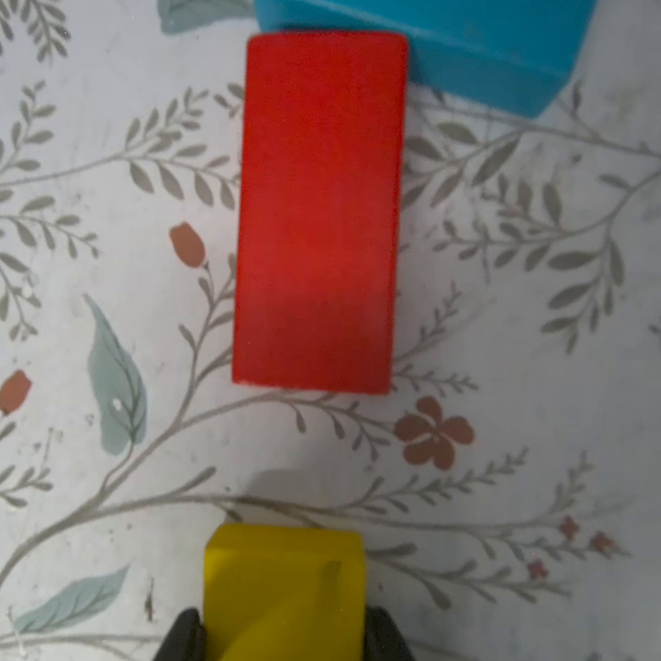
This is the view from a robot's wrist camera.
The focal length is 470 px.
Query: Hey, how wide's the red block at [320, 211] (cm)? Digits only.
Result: 2.9
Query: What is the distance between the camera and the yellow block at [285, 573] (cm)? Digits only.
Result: 8.2
